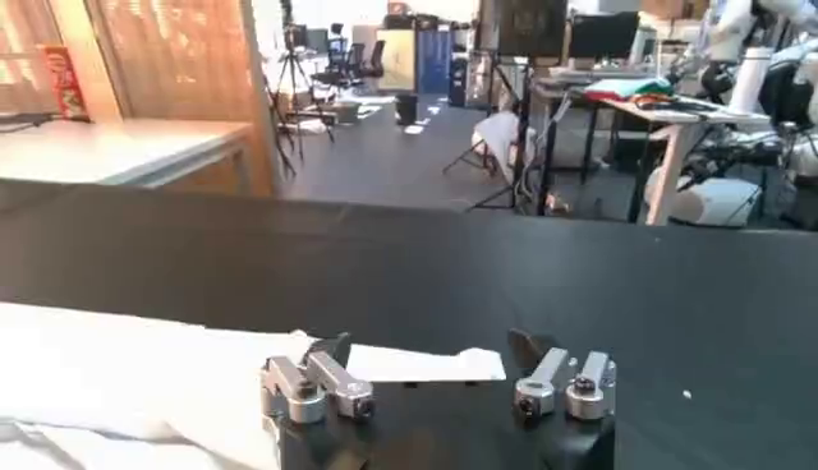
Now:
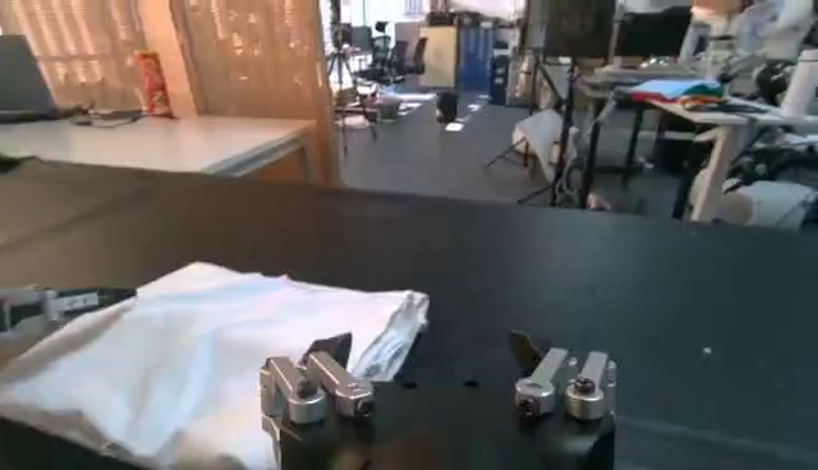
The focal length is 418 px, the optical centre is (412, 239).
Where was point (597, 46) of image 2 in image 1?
[551, 44]
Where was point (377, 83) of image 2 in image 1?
[335, 86]
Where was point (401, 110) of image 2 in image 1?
[360, 113]
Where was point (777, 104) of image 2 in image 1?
[724, 102]
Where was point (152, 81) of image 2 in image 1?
[61, 79]
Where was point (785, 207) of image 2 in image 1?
[734, 204]
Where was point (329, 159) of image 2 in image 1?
[267, 164]
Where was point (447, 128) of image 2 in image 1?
[407, 131]
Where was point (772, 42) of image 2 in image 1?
[715, 44]
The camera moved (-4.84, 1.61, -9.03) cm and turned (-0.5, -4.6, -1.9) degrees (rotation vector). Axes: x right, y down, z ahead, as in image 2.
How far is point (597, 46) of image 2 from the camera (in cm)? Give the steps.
Same point in image 1: (551, 44)
Lens distortion: small
Without the rotation = (551, 44) rotated by (0.5, 4.6, 1.9) degrees = (597, 39)
Parallax in y = 39 - 46 = -7 px, too small to triangulate
Depth by eye ≈ 199.3 cm
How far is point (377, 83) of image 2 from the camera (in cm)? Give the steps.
Same point in image 1: (335, 86)
Lens distortion: small
Without the rotation = (335, 86) rotated by (0.5, 4.6, 1.9) degrees = (374, 82)
Parallax in x = 374 - 377 = -3 px, too small to triangulate
Depth by eye ≈ 639.0 cm
